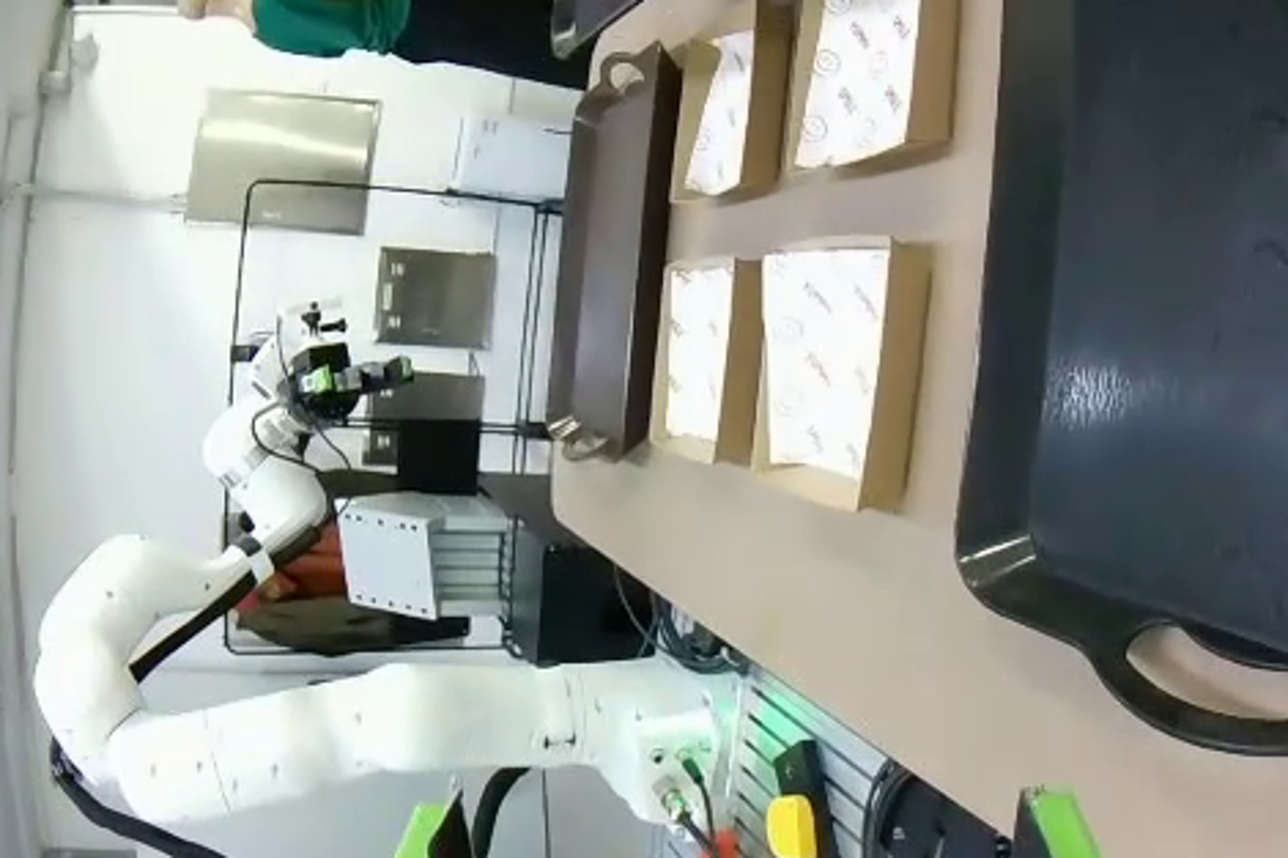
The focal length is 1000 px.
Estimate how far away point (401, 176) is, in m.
3.819
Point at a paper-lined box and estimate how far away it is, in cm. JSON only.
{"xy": [708, 335], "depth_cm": 70.6}
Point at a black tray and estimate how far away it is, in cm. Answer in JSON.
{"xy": [1286, 390], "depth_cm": 30.0}
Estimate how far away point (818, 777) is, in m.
0.879
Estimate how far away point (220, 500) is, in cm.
376.2
